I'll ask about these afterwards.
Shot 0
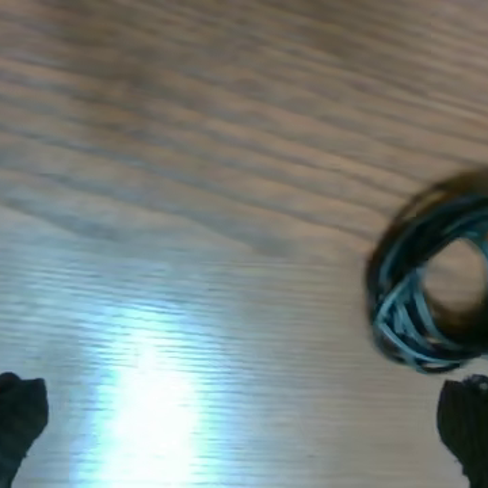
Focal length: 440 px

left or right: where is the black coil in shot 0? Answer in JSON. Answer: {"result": "right"}
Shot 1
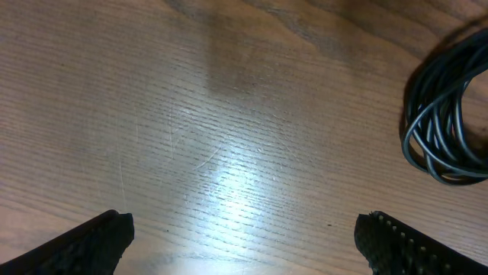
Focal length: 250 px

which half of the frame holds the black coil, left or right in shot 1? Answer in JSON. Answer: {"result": "right"}
